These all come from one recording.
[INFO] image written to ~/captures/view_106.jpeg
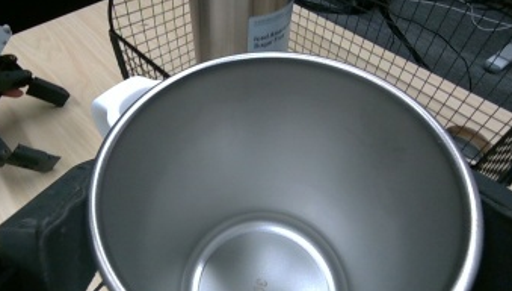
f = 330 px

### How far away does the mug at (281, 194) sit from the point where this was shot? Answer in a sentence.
The camera depth at the mug at (281, 194) is 107 mm.

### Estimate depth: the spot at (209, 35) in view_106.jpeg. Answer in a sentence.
In camera coordinates, the spot at (209, 35) in view_106.jpeg has a depth of 262 mm.

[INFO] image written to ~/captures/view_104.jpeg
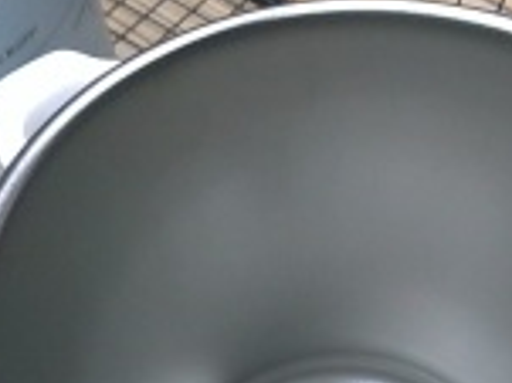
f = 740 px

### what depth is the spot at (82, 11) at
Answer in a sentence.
The camera is separated from the spot at (82, 11) by 166 mm.

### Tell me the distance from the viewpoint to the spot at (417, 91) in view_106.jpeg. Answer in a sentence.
The photo places the spot at (417, 91) in view_106.jpeg at a depth of 426 mm.

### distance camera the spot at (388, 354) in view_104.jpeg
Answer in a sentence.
The spot at (388, 354) in view_104.jpeg lies at roughly 109 mm from the camera.

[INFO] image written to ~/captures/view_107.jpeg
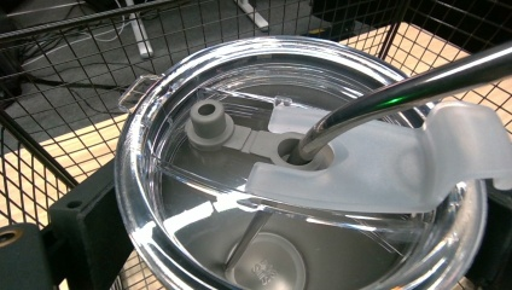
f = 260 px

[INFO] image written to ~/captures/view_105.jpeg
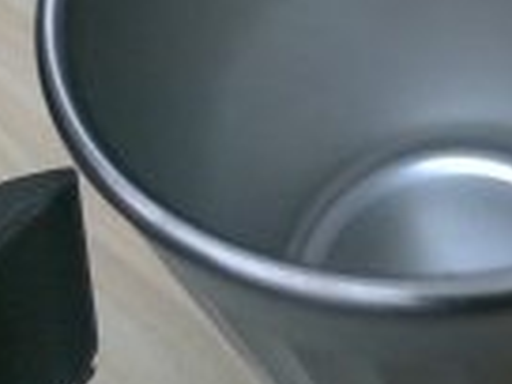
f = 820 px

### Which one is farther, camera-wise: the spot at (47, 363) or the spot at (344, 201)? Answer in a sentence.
For the spot at (47, 363) versus the spot at (344, 201), the deeper object is the spot at (344, 201).

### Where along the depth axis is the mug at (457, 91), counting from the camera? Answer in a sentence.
The distance from the camera to the mug at (457, 91) comes out to 151 mm.

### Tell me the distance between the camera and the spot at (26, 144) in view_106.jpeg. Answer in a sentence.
The spot at (26, 144) in view_106.jpeg appears at a camera distance of 344 mm.

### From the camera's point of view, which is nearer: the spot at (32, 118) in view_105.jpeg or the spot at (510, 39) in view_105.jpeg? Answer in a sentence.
Weighing the spot at (32, 118) in view_105.jpeg against the spot at (510, 39) in view_105.jpeg for camera distance, the nearer is the spot at (510, 39) in view_105.jpeg.

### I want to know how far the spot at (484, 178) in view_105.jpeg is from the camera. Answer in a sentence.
The z-distance from the camera to the spot at (484, 178) in view_105.jpeg is 159 mm.

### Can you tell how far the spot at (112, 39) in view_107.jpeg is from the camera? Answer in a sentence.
The z-distance from the camera to the spot at (112, 39) in view_107.jpeg is 1626 mm.

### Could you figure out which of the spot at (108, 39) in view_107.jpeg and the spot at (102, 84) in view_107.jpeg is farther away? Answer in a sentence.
Between the spot at (102, 84) in view_107.jpeg and the spot at (108, 39) in view_107.jpeg, the one that lies farther from the camera is the spot at (108, 39) in view_107.jpeg.

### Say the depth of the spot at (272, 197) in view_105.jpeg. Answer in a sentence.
In camera coordinates, the spot at (272, 197) in view_105.jpeg has a depth of 149 mm.

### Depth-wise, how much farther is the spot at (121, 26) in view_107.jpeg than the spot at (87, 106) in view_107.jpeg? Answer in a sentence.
The spot at (121, 26) in view_107.jpeg is more remote from the camera than the spot at (87, 106) in view_107.jpeg by 432 mm.

